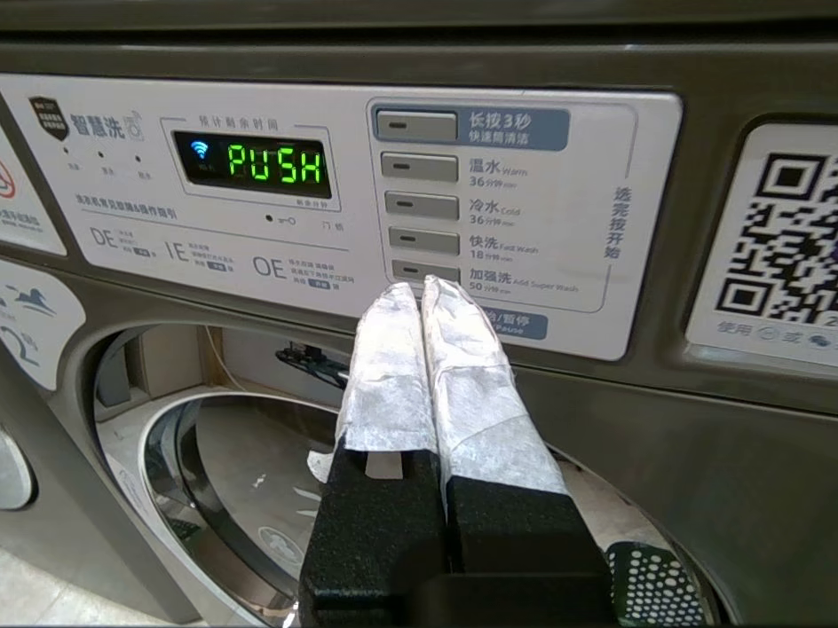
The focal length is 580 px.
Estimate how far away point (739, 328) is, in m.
0.215
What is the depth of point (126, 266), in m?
0.327
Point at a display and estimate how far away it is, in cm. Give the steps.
Pixel: (276, 165)
Edge pixels: (250, 189), (253, 137)
Apparent span = √((253 - 250)² + (189 - 137)²) = 52 px
True span ≈ 2.3 cm
Depth = focal length · true span / apparent span = 580 · 2.3 / 52 = 25.7 cm
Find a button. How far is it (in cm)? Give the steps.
Pixel: (402, 165)
Edge pixels: (382, 163), (456, 169)
Apparent span = √((456 - 382)² + (169 - 163)²) = 74 px
True span ≈ 2.8 cm
Depth = focal length · true span / apparent span = 580 · 2.8 / 74 = 21.9 cm
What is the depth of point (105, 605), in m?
1.072
